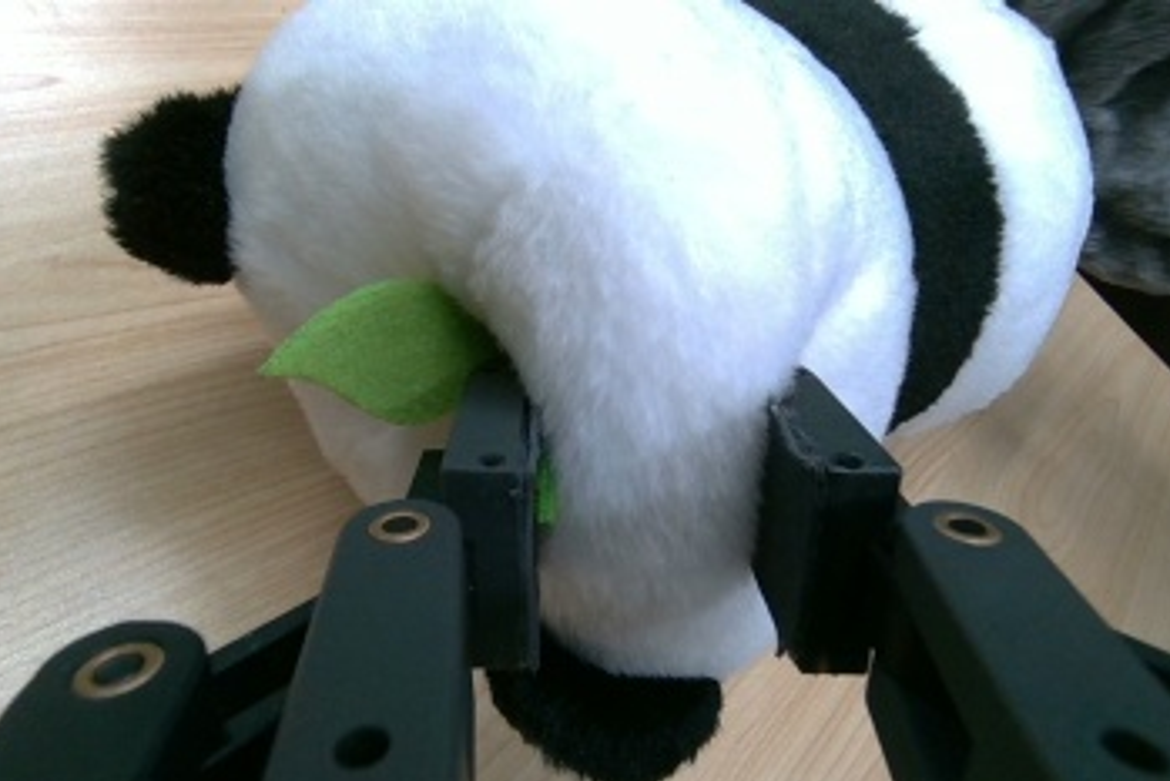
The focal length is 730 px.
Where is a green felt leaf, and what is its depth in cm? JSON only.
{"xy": [393, 346], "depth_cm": 9.8}
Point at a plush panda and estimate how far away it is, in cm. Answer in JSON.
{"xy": [722, 192], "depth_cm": 9.6}
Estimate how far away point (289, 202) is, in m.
0.102
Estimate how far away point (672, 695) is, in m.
0.097
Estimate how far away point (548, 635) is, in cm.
9.9
